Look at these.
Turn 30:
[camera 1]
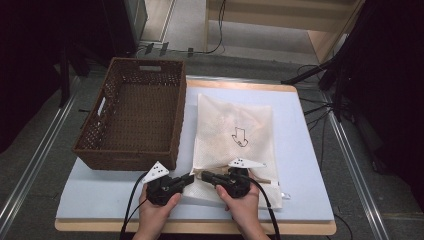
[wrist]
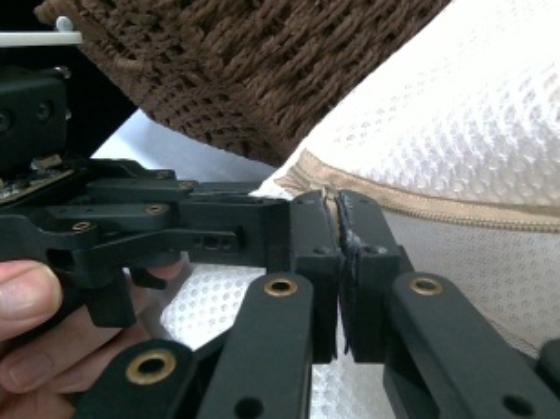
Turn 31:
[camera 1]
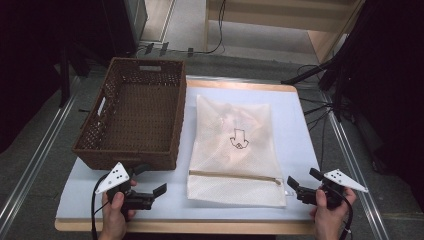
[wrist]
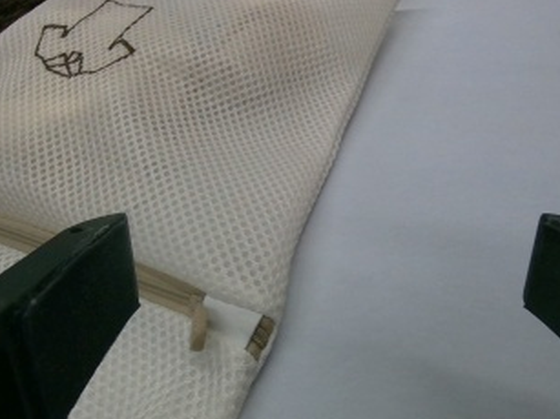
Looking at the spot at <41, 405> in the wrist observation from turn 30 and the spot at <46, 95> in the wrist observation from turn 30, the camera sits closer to the spot at <46, 95> in the wrist observation from turn 30.
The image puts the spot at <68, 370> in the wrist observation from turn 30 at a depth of 17.7 cm.
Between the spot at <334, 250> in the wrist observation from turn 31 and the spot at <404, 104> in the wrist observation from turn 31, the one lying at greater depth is the spot at <404, 104> in the wrist observation from turn 31.
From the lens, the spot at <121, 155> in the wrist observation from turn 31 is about 19.7 cm away.
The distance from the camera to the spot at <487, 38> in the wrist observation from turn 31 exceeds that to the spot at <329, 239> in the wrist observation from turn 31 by 7.5 cm.
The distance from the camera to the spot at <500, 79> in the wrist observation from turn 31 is 21.6 cm.
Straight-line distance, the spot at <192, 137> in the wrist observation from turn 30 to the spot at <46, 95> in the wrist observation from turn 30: 15.4 cm.
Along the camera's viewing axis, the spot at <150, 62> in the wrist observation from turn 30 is 21.6 cm out.
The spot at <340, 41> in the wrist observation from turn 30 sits 18.6 cm from the camera.
